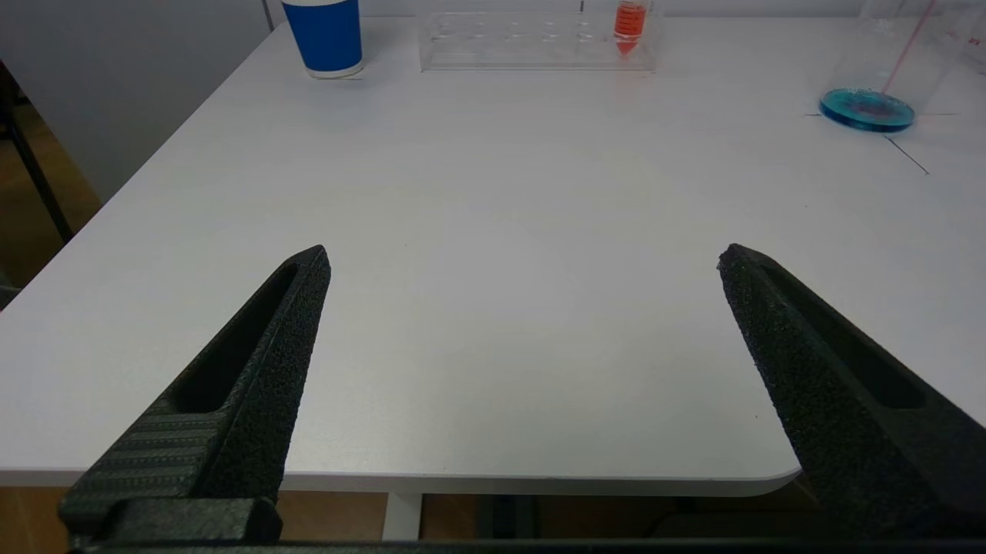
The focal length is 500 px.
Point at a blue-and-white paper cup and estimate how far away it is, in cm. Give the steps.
Position in the image: (326, 33)
Edges: (296, 40), (359, 35)
Apparent size = √((359 − 296)² + (40 − 35)²) = 63 px
Physical size ≈ 6.1 cm
Depth = focal length × physical size ÷ apparent size = 500 × 6.1 ÷ 63 = 48.4 cm
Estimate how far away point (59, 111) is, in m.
0.788
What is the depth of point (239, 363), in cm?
8.6
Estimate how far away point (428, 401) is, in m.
0.237
